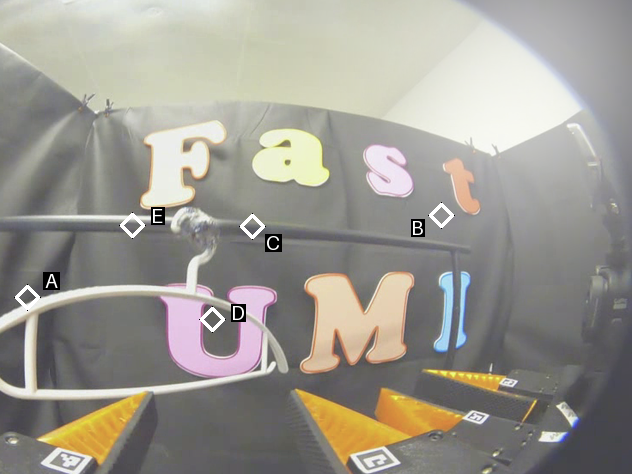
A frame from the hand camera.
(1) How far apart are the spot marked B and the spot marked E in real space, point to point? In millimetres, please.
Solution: 896 mm.
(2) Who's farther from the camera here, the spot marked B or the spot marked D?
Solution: The spot marked B.
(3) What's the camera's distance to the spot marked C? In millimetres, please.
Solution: 241 mm.
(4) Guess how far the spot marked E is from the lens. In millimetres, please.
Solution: 185 mm.
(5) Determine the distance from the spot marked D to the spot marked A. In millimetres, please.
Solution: 487 mm.
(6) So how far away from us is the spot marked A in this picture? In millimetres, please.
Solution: 362 mm.
